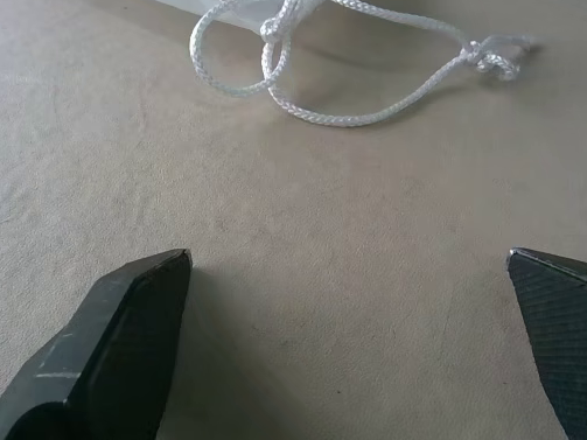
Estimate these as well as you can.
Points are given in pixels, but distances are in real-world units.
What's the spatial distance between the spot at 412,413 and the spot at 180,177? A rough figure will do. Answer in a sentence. The spot at 412,413 and the spot at 180,177 are 0.08 m apart.
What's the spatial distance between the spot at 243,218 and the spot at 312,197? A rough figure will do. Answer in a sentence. The spot at 243,218 and the spot at 312,197 are 0.02 m apart.
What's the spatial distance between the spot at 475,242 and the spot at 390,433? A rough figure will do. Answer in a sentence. The spot at 475,242 and the spot at 390,433 are 0.05 m apart.
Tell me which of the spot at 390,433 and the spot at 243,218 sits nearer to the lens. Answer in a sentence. Between the spot at 390,433 and the spot at 243,218, the one that comes first in depth is the spot at 390,433.
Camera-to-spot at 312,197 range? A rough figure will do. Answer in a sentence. The scene depth at the spot at 312,197 is 0.12 m.
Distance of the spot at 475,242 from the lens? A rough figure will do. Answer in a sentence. The range from the camera to the spot at 475,242 is 0.11 m.
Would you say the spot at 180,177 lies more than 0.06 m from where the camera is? Yes
